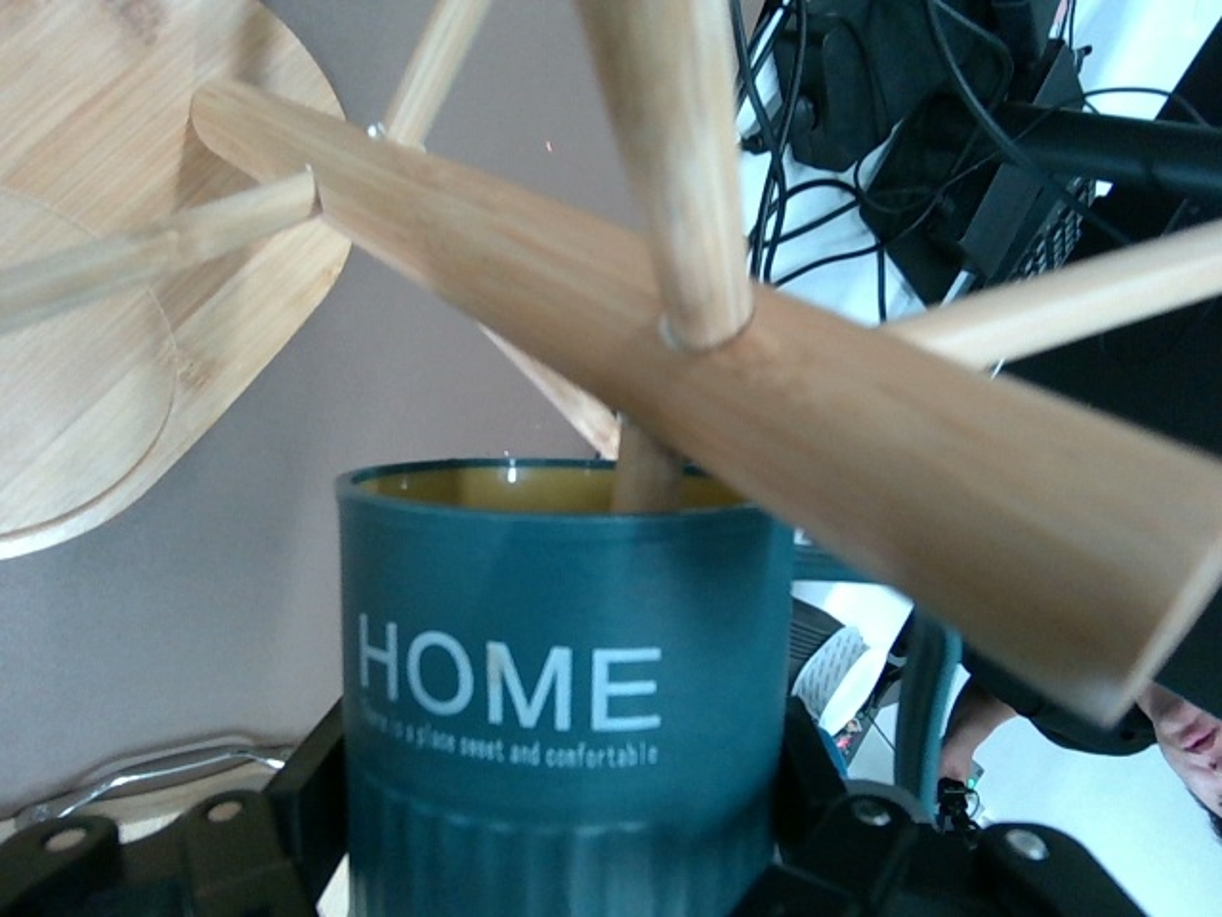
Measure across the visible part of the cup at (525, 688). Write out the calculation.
Actual span: about 6.8 cm
Edge pixels: (344, 688), (783, 688)
Apparent span = 783 - 344 = 439 px
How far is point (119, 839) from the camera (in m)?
0.102
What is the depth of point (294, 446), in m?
0.321
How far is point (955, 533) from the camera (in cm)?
6.6
